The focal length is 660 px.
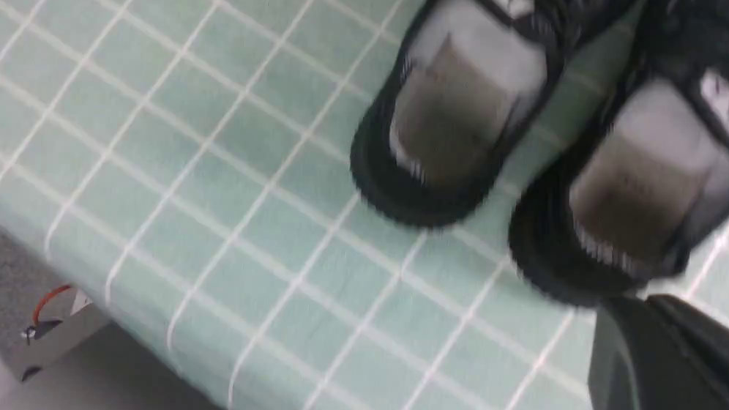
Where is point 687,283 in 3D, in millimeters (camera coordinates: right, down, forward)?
(186, 45, 381)

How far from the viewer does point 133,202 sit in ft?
1.353

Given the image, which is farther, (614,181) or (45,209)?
(45,209)

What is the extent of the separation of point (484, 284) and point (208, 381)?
0.583ft

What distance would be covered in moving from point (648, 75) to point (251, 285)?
246 mm

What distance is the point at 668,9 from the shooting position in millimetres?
339

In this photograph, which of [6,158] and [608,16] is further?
[6,158]

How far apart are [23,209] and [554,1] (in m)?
0.337

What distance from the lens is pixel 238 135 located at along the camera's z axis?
0.409 meters

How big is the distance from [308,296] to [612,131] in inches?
7.62

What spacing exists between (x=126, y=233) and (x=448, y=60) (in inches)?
8.78

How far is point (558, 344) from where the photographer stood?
1.246 ft

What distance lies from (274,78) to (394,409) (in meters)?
0.210

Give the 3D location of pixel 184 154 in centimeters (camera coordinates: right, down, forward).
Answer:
(-11.1, -3.1, 41.1)

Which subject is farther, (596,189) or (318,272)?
(318,272)

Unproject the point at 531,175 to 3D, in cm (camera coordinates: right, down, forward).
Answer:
(9.8, -1.8, 39.0)

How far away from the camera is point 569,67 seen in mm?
393

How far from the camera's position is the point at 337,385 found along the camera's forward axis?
0.389 metres

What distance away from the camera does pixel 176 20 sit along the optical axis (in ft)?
1.373

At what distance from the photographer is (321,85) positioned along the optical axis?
0.406m

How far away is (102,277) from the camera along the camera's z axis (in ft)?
1.356
